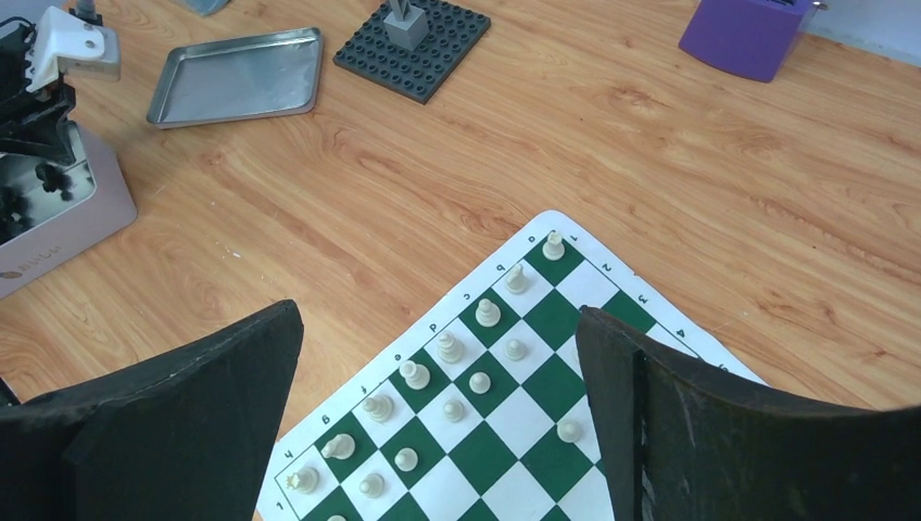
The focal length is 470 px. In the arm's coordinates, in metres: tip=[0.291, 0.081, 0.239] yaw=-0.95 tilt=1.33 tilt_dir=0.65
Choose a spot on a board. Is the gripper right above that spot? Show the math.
Board: pixel (500, 471)
Going straight down, the gripper lands at: (482, 409)
Offset right in the image ≈ 0.011 m
Offset up in the image ≈ -0.043 m
Image right, in the arm's axes = (cos(yaw), sin(yaw)) = (cos(-0.95), sin(-0.95)) = (0.582, -0.813)
Image up, in the arm's axes = (-sin(yaw), cos(yaw)) = (0.813, 0.582)
Move = offset right × image right + offset up × image up = 0.011 × (0.582, -0.813) + (-0.043) × (0.813, 0.582) = (-0.029, -0.034) m
Target = tip + move = (0.291, 0.081) + (-0.029, -0.034) = (0.262, 0.047) m
Distance to move = √((-0.029)² + (-0.034)²) = 0.045 m
Lined up (within 0.02 m)? 0.045 ≥ 0.02, so no
